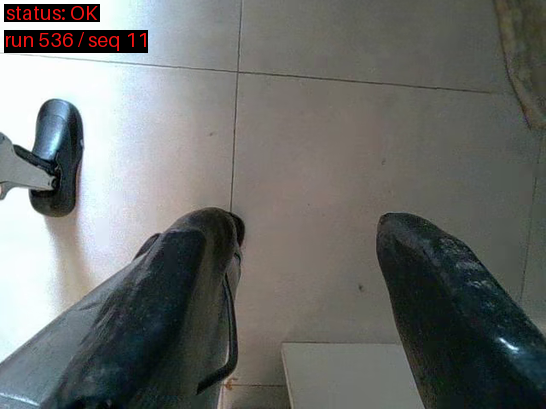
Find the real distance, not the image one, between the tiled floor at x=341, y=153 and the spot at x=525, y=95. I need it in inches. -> It's about 14.8 in.
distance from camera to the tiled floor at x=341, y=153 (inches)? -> The tiled floor at x=341, y=153 sits about 24.3 in away.
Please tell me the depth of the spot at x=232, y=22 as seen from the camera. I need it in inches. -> Estimated at 23.5 in.
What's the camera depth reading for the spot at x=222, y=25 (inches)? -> The camera is 23.4 in from the spot at x=222, y=25.
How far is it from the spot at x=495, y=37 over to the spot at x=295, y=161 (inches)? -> 16.9 in or so.
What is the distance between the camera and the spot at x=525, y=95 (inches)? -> It's roughly 25.7 in from the lens.
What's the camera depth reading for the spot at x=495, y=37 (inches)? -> 24.7 in or so.
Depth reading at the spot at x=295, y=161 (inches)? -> Depth: 24.1 in.
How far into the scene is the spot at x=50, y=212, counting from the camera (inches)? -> Approximately 22.9 in.
